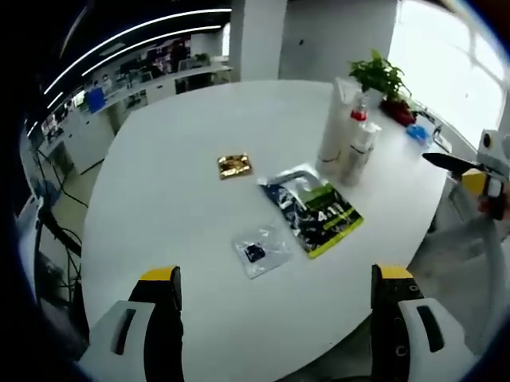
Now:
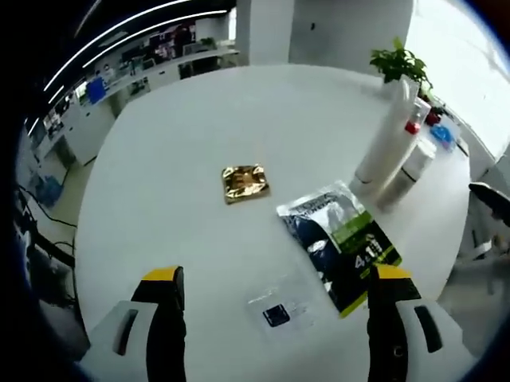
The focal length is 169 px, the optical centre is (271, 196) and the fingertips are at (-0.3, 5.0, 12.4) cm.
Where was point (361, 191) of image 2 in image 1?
[325, 170]
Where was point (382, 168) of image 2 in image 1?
[334, 147]
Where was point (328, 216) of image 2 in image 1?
[296, 185]
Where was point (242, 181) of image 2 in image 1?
[232, 165]
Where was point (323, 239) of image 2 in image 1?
[292, 200]
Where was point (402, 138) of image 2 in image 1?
[350, 124]
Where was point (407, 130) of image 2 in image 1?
[353, 117]
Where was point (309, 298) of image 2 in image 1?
[282, 241]
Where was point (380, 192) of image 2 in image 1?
[339, 169]
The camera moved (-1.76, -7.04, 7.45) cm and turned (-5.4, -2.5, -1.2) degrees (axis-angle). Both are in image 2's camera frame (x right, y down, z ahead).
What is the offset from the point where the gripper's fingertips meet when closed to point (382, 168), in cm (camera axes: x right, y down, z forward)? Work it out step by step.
Same point in image 1: (334, 147)
Lens distortion: large, but it has little effect on this depth
Without the rotation = (334, 147) rotated by (5.4, 2.5, 1.2) degrees = (346, 130)
Disparity in y = 130 − 168 = -38 px
Pixels from centre = 130 − 196 = -66 px
Depth = (focal length × move down − pixels from centre × move ahead) / disparity = (169 × (-7.04) − (-66) × 7.45) / (-38) = (-1189.76 − (-491.7)) / (-38) = -698.06 / (-38) = 18.4 cm
Right of the camera ≈ 14.5 cm
Down from the camera ≈ -3.6 cm
Offset = (right, down, depth) − fingertips = (14.5, -3.6, 18.4) − (-0.3, 5.0, 12.4) = (14.8, -8.6, 6.0) cm
Would closing now pinch that exact spot? no
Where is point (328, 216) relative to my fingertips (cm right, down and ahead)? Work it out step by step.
Same point in image 1: (296, 185)
Lens distortion: small
Without the rotation = (296, 185) rotated by (5.4, 2.5, 1.2) degrees = (304, 169)
Disparity in y = 169 − 216 = -47 px
Pixels from centre = 169 − 196 = -27 px
Depth = (focal length × move down − pixels from centre × move ahead) / disparity = (169 × (-7.04) − (-27) × 7.45) / (-47) = (-1189.76 − (-201.15)) / (-47) = -988.61 / (-47) = 21.0 cm
Right of the camera ≈ 7.5 cm
Down from the camera ≈ 2.7 cm
Offset = (right, down, depth) − fingertips = (7.5, 2.7, 21.0) − (-0.3, 5.0, 12.4) = (7.8, -2.3, 8.6) cm
Would closing now pinch that exact spot? no
